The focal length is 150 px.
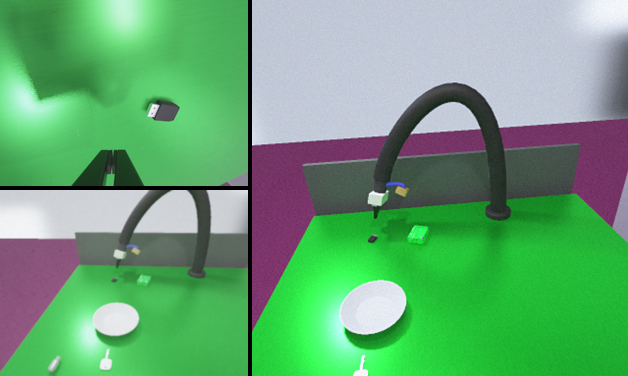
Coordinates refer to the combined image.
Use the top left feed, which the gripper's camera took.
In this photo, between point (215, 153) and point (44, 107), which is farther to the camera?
point (215, 153)

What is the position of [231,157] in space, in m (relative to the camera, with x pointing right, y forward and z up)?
(0.191, 0.273, -0.114)

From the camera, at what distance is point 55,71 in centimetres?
11.2

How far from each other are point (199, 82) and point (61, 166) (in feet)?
0.55

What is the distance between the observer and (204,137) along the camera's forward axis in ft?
0.71

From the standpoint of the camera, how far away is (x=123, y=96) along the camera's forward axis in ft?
0.47

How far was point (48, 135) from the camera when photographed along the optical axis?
0.438 feet

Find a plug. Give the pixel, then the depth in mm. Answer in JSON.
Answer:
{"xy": [162, 111], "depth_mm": 153}

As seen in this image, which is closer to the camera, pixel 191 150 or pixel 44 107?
pixel 44 107

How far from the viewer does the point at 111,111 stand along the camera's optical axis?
14.4 centimetres

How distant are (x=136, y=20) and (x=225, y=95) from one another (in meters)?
0.15

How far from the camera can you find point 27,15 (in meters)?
0.09

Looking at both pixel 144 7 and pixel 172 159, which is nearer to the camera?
pixel 144 7

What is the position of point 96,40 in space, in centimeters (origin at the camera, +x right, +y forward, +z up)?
(-2.0, 11.2, 3.8)

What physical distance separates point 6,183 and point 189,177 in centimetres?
25.0

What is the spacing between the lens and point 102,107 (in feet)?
0.46

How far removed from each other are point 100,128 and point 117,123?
18 millimetres

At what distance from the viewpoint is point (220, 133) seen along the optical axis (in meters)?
0.23
